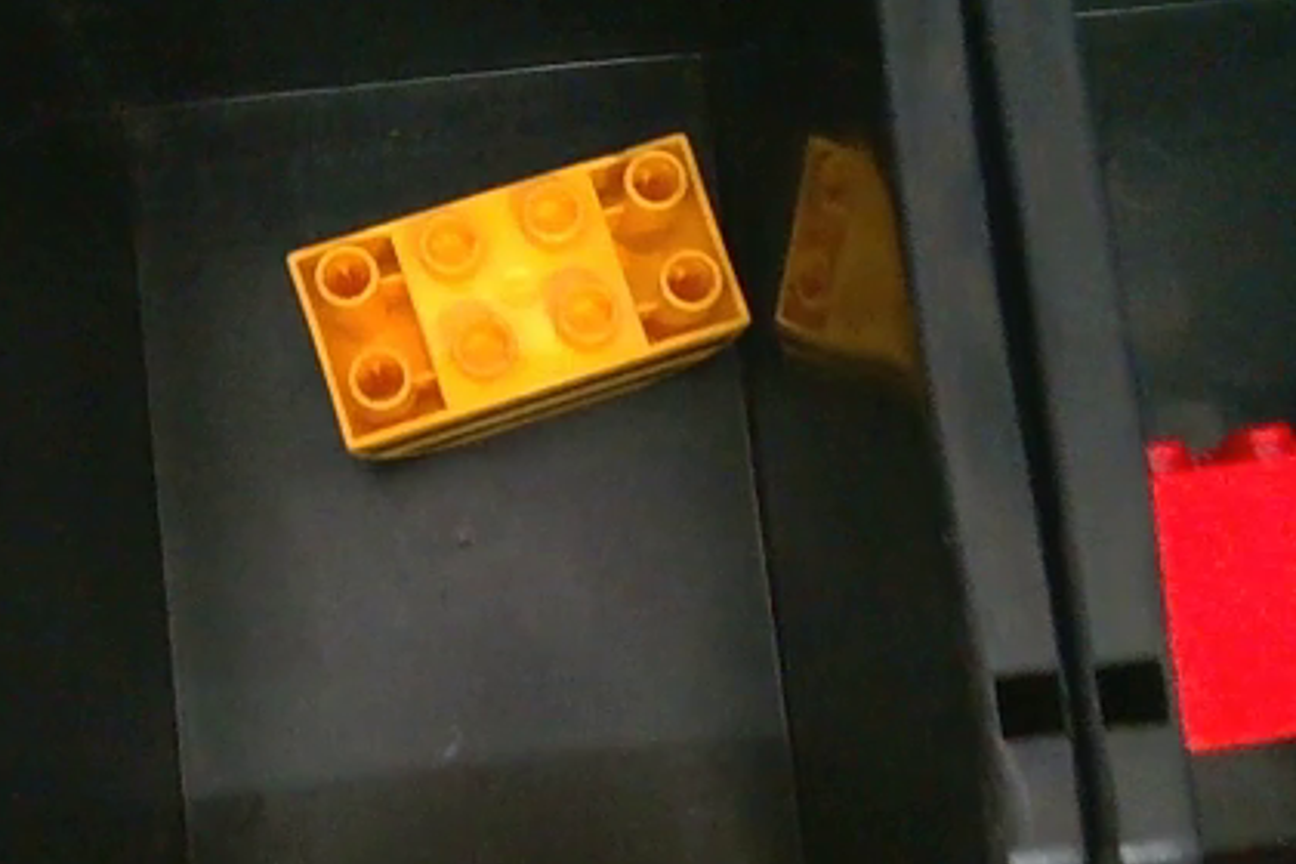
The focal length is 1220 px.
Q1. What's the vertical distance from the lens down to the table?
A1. The camera is 0.199 metres above the table.

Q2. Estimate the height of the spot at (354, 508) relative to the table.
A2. Relative to the table, the height of the spot at (354, 508) is 0.000 metres.

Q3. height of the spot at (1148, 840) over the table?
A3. The spot at (1148, 840) is 0.079 metres above the table.

